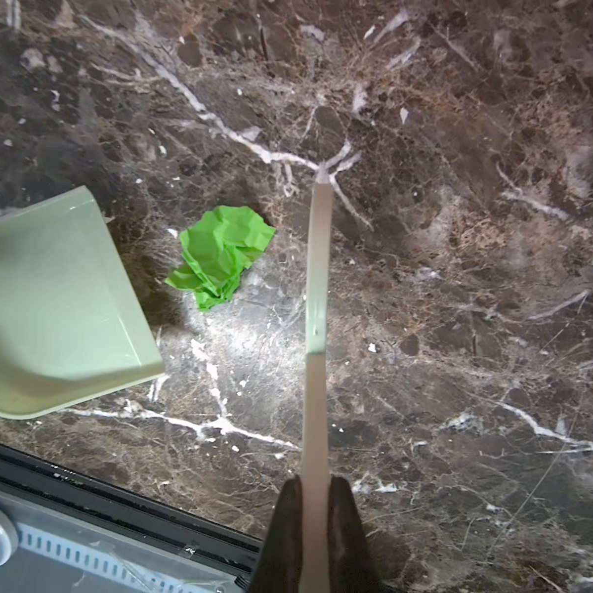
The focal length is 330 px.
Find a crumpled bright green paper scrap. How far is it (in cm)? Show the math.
Pixel: (221, 256)
Edge pixels: (188, 291), (246, 206)
Size in pixels = sqrt((246 - 188)**2 + (291 - 206)**2) = 103 px
Physical size ~ 7.5 cm
Distance from the camera = focal length * physical size / size in pixels = 330 * 7.5 / 103 = 24.0 cm
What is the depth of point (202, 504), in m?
0.336
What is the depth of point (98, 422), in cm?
31.7
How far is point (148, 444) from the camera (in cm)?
31.9
